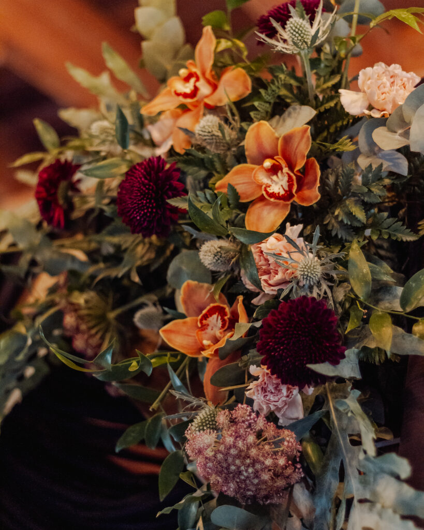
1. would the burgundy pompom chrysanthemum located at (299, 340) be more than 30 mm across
yes
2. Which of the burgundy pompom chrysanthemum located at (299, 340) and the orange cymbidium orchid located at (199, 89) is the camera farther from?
the orange cymbidium orchid
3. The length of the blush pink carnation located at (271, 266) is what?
approximately 66 mm
